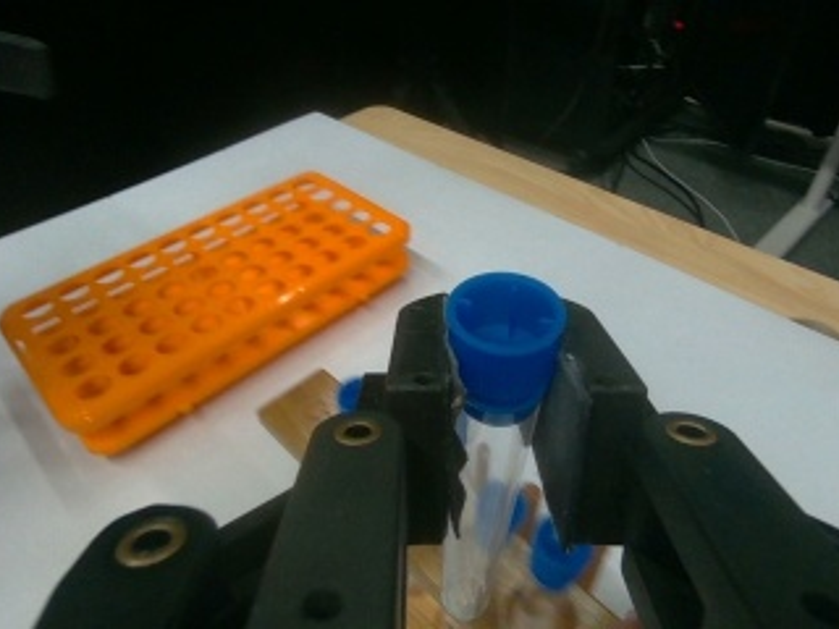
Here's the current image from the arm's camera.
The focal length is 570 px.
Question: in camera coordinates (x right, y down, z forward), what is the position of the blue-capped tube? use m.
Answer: (0.011, 0.000, 0.084)

